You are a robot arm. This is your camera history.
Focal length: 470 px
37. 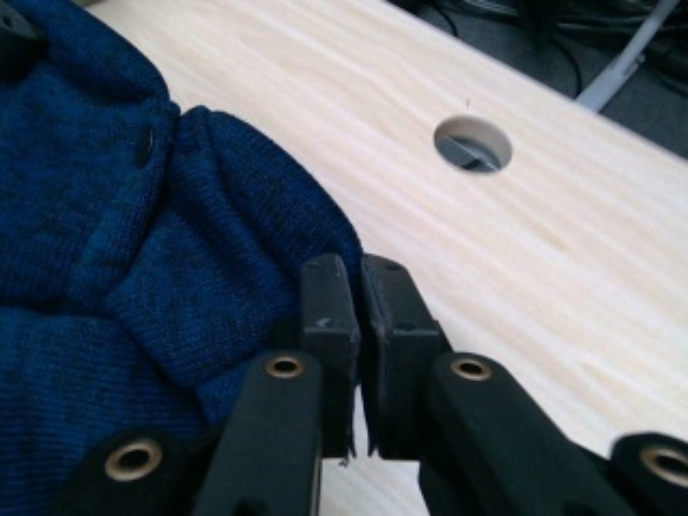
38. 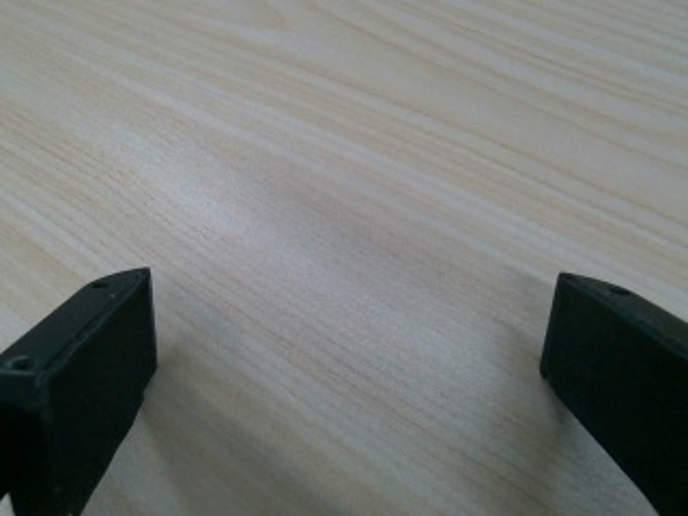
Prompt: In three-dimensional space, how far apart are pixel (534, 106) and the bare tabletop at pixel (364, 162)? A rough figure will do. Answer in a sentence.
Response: The Euclidean distance from pixel (534, 106) to the bare tabletop at pixel (364, 162) measures 6 centimetres.

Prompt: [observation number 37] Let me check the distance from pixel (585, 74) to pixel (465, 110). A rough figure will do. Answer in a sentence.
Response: Pixel (465, 110) lies at a distance from pixel (585, 74) of about 150 centimetres.

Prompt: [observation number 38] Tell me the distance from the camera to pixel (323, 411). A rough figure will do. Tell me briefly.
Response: From the lens, pixel (323, 411) is about 10 centimetres away.

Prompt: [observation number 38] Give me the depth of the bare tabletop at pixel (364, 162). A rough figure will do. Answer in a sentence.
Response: The estimated depth of the bare tabletop at pixel (364, 162) from the camera is 13 centimetres.

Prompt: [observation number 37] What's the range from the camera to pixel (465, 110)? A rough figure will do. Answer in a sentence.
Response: From the look of it, pixel (465, 110) is 32 centimetres from the camera.

